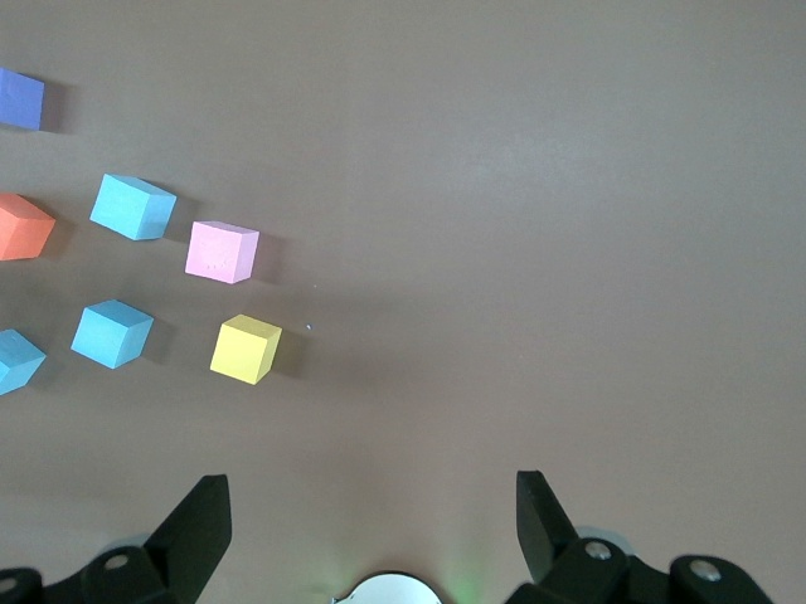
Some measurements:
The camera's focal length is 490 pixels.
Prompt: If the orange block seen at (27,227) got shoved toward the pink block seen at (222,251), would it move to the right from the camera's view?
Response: yes

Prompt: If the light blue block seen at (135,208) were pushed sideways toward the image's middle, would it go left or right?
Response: right

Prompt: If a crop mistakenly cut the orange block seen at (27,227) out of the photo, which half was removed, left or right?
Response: left

